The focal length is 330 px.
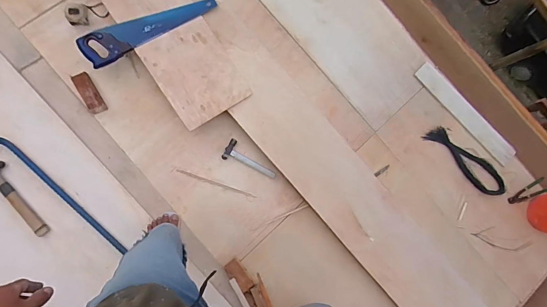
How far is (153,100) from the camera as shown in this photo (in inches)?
52.44

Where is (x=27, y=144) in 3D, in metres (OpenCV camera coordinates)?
(-0.911, -0.035, 1.220)

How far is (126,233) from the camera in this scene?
1231 mm

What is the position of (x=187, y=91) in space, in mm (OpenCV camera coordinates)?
(-327, -238, 1255)

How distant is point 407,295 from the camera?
137.2 cm

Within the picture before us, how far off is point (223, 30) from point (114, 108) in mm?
532

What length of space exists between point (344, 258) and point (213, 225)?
0.562 meters

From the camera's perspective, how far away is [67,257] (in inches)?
46.65

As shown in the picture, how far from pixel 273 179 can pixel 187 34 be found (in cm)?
66.3

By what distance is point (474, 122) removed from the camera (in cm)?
152.6

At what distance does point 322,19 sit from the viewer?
161.5cm

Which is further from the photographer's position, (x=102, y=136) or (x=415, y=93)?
(x=415, y=93)

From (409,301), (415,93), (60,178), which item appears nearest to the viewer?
(60,178)

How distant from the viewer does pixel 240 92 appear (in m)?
1.302

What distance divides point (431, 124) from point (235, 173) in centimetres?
91.8

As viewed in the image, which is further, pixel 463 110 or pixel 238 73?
pixel 463 110

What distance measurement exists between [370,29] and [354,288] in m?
1.181

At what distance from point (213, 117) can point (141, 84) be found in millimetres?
335

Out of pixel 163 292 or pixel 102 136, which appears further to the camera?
pixel 102 136

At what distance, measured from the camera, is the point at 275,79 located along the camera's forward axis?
1.296 metres

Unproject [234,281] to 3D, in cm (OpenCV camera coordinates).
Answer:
(-15.0, 49.6, 127.9)

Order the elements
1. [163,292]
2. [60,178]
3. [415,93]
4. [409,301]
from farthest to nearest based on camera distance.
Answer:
[415,93] → [409,301] → [60,178] → [163,292]

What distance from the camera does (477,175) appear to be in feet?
5.121
